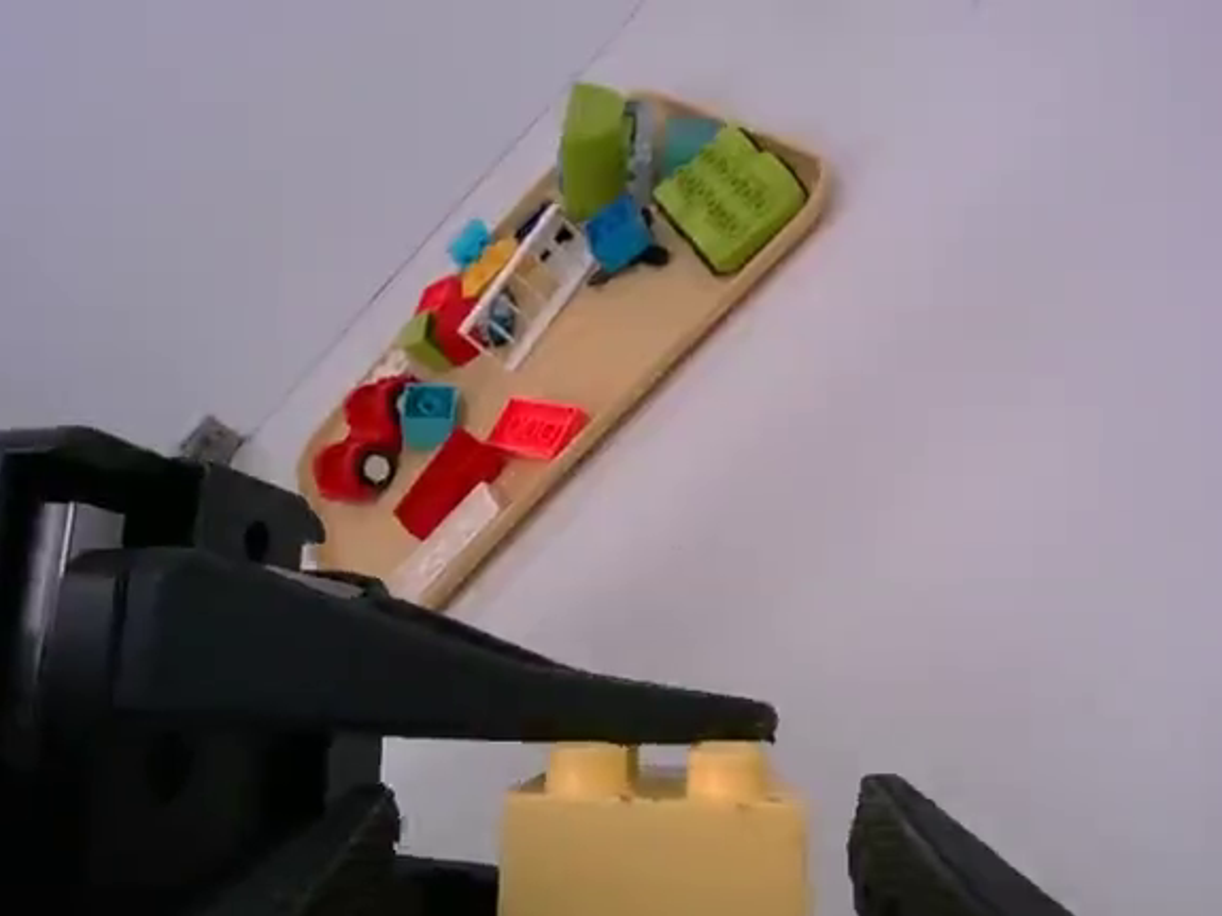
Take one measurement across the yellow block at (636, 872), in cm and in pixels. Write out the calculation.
Physical size ≈ 3.3 cm
Opposite edges: (498, 872), (808, 872)
Size in pixels = 808 − 498 = 310 px
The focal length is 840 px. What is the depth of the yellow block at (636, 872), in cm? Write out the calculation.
Depth = focal length × physical size ÷ size in pixels = 840 × 3.3 ÷ 310 = 8.9 cm
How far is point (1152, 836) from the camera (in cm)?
21.3
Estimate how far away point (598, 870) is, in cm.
8.9
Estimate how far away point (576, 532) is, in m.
0.414
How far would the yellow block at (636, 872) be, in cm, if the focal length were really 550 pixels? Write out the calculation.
Depth = focal length × physical size ÷ size in pixels = 550 × 3.3 ÷ 310 = 5.9 cm
